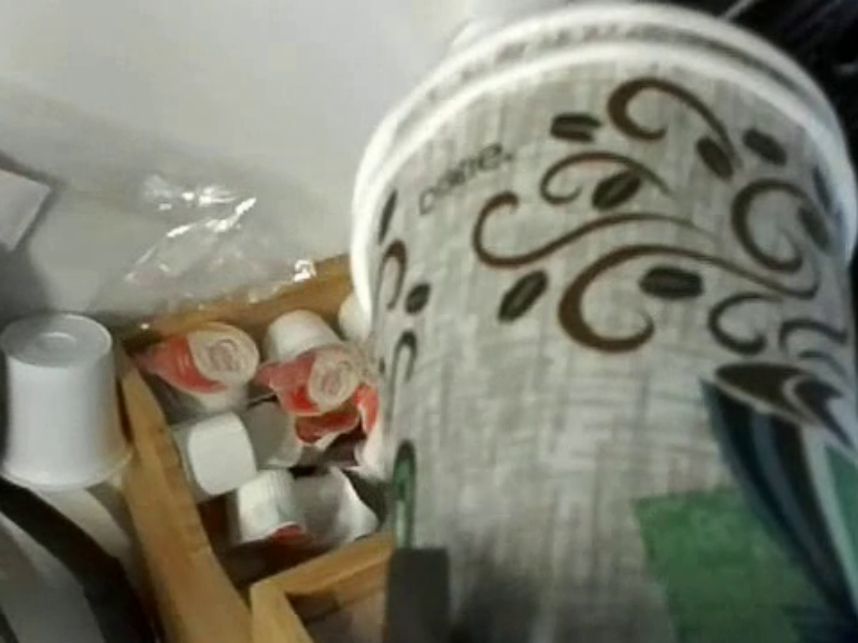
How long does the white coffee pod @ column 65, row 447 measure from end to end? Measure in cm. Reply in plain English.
Estimated 5.9cm.
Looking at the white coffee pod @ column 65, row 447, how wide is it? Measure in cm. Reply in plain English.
3.5cm, roughly.
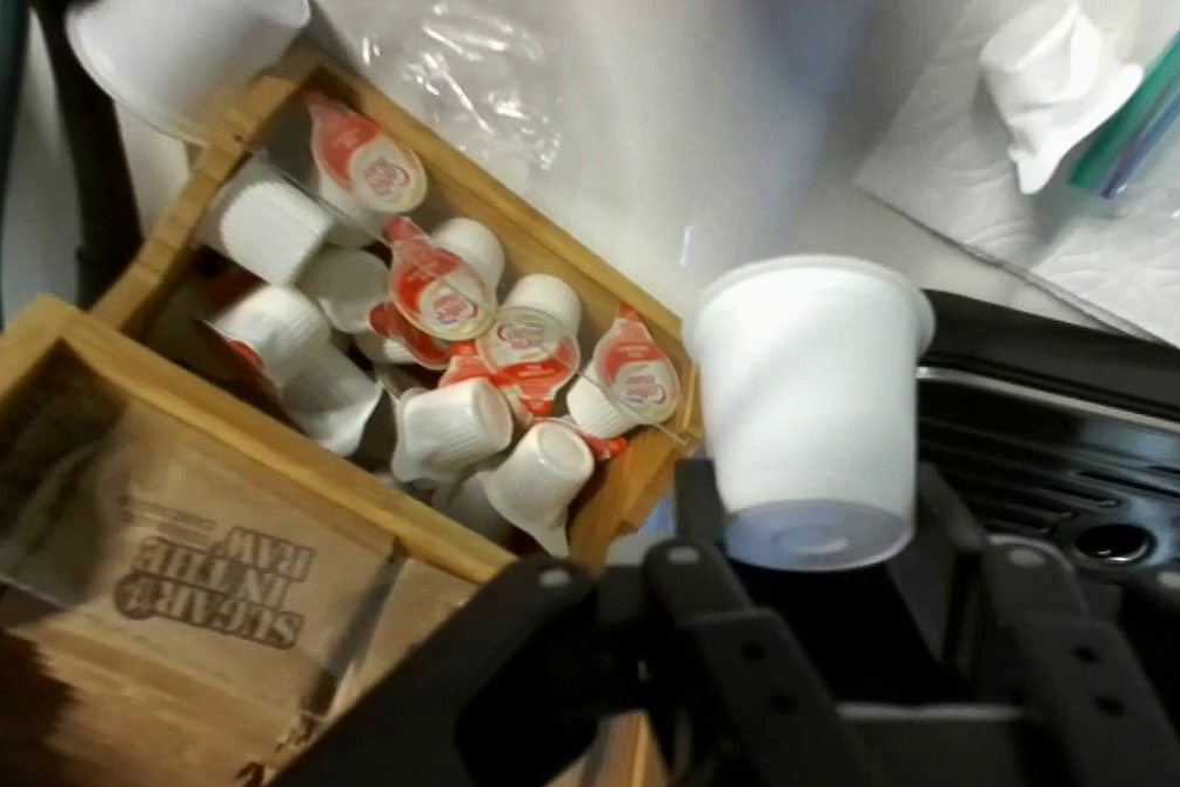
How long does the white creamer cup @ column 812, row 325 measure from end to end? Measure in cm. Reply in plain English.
Estimated 5.8cm.
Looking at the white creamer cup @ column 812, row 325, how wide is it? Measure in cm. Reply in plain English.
3.9cm, roughly.
